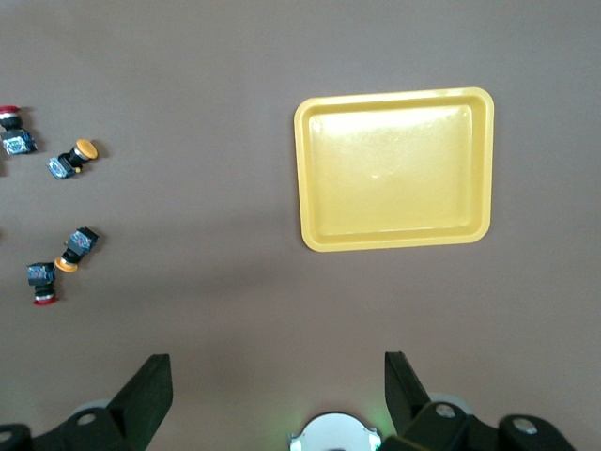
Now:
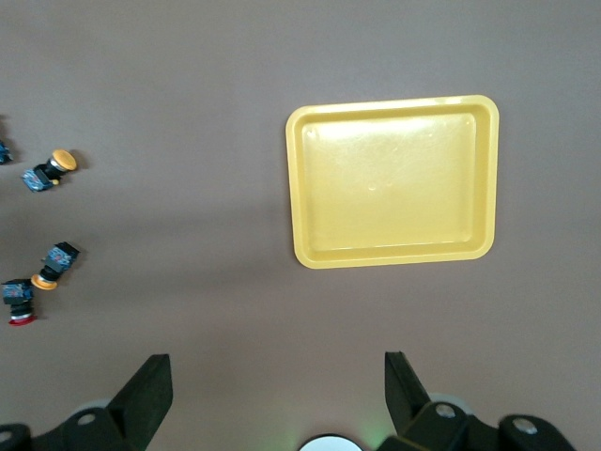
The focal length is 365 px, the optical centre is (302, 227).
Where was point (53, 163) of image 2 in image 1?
[76, 151]
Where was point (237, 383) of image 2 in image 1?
[246, 363]
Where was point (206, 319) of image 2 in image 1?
[217, 301]
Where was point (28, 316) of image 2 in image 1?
[51, 297]
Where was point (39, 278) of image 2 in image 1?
[62, 260]
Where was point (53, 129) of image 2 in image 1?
[75, 120]
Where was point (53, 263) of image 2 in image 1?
[75, 246]
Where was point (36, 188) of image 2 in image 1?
[59, 175]
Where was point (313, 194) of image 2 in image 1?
[319, 182]
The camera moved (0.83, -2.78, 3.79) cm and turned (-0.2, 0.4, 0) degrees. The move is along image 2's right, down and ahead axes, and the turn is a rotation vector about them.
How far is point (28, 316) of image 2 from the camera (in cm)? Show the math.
Match in image 1: (51, 297)
Lens distortion: small
Corrected for the turn = (51, 297) rotated by (0.2, -0.4, 0) degrees = (47, 296)
Shift in y = 296 - 316 = -20 px
Pixels from centre = 296 - 227 = 69 px
Depth = (focal length · move down - pixels from centre · move ahead) / shift = (365 · (-2.78) - 69 · 3.79) / (-20) = (-1014.7 - 261.51) / (-20) = -1276.21 / (-20) = 63.8 cm
